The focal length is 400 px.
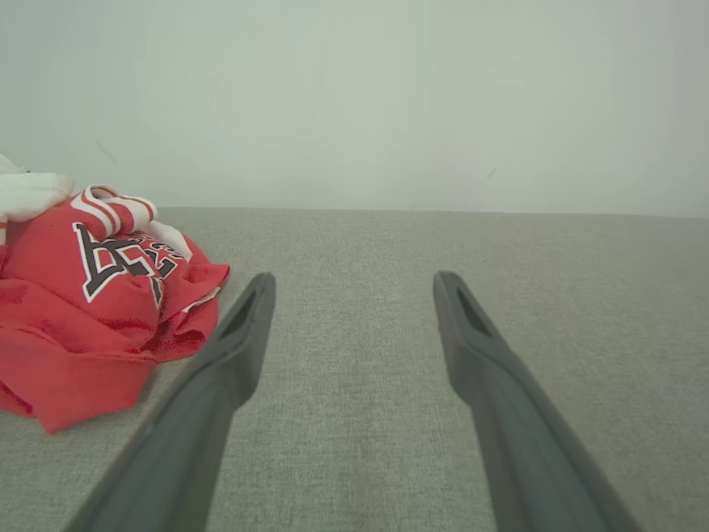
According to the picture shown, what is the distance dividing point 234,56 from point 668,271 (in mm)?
562

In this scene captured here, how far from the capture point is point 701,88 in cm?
57.3

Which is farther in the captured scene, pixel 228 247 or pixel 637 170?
pixel 637 170

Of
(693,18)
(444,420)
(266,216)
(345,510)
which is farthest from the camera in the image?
(693,18)

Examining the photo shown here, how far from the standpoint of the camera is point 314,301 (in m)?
0.30

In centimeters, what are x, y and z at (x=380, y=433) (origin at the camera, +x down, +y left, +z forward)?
(9.1, -1.4, 20.9)

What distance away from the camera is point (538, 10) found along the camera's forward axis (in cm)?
51.5

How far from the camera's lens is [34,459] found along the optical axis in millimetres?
190

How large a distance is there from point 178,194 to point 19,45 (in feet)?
0.90

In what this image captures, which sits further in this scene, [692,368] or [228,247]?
[228,247]

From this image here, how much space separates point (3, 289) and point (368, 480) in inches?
8.70

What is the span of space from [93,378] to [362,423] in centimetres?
14.1

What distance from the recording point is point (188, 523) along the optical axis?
59mm

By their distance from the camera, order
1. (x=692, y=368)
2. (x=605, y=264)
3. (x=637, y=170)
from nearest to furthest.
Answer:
(x=692, y=368) → (x=605, y=264) → (x=637, y=170)

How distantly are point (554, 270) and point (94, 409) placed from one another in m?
0.36

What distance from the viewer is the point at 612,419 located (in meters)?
0.22

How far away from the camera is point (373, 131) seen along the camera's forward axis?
58.2cm

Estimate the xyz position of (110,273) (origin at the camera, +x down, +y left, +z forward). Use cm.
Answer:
(0.5, 14.4, 22.6)

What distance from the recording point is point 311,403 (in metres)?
0.22

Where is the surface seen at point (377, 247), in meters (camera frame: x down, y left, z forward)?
(-0.017, -0.022, 0.369)

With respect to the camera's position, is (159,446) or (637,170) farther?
(637,170)

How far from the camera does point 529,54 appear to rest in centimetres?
54.1

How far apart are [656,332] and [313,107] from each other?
0.48 meters
